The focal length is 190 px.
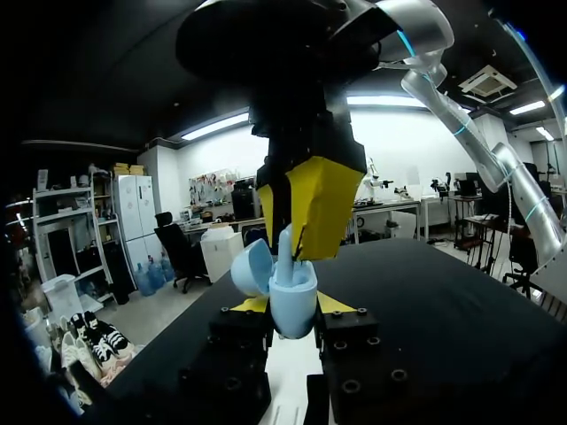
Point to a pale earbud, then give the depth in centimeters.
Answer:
[285,259], 7.9 centimeters

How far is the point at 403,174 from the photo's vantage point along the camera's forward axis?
8.915ft

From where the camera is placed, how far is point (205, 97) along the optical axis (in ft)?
8.373

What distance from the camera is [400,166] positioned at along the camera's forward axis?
272.3 centimetres

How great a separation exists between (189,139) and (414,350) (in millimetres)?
4018

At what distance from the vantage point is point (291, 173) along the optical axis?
6.9cm

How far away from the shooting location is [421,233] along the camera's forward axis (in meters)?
2.737

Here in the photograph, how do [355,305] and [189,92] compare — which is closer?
[355,305]

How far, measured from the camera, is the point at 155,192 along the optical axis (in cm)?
280.6

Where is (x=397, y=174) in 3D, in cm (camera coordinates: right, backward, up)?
(169.5, -274.8, 81.1)

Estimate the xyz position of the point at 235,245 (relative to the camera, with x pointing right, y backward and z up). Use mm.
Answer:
(-768, -2250, -284)

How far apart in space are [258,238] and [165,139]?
9.365ft

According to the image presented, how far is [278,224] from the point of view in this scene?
0.093 m

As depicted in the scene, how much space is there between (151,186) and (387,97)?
4462mm

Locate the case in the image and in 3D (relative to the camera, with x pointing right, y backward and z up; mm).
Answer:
(294, 296), at (-1, -77, -32)

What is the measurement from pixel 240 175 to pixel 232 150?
532mm

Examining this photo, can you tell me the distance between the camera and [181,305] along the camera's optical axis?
172.0 centimetres

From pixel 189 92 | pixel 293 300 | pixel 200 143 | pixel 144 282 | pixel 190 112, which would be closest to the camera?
pixel 293 300

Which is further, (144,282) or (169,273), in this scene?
(169,273)
